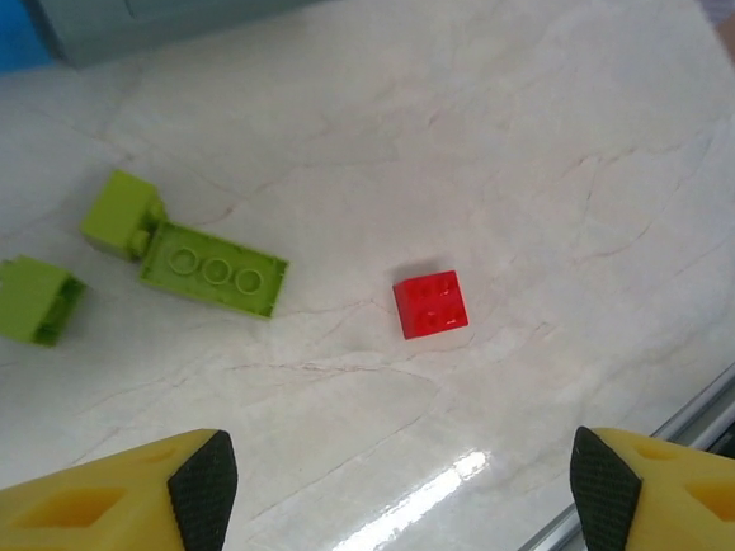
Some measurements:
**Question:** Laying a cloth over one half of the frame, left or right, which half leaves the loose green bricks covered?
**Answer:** left

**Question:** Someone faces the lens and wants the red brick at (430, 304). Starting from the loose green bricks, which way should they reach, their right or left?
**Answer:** left

